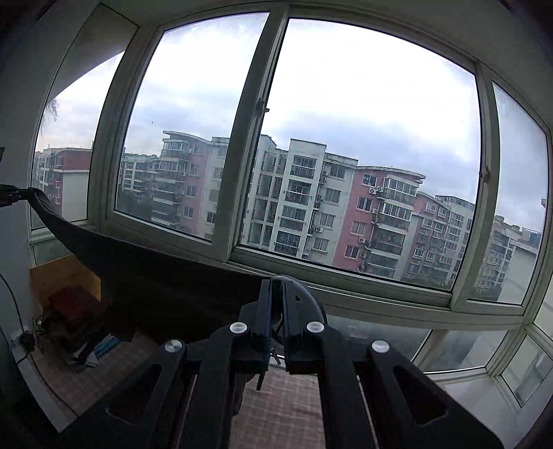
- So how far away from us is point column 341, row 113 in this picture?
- Around 58.6 cm
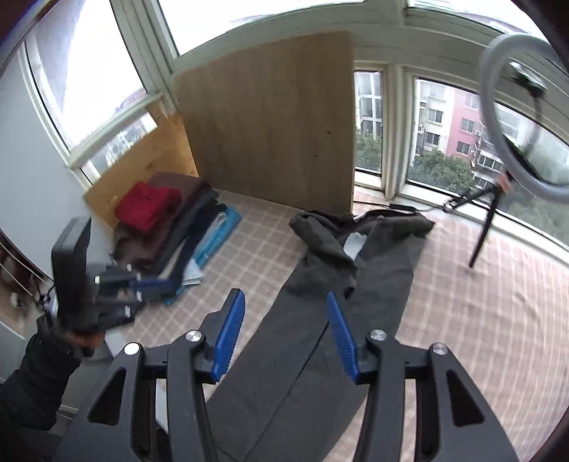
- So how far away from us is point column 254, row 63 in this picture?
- Around 32.5 cm
